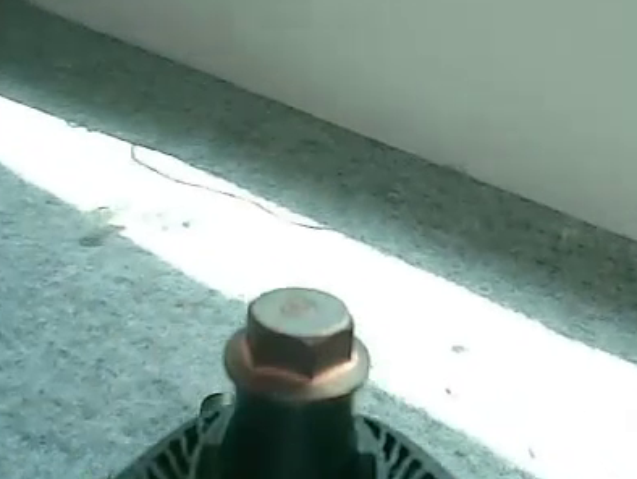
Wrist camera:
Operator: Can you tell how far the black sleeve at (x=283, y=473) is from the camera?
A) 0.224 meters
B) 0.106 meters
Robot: B
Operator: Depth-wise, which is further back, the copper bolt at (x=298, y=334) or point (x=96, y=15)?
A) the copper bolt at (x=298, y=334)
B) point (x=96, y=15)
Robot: B
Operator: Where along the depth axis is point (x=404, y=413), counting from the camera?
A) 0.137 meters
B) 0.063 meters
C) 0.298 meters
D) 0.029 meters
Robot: C
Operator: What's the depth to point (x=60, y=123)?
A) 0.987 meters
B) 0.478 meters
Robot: B
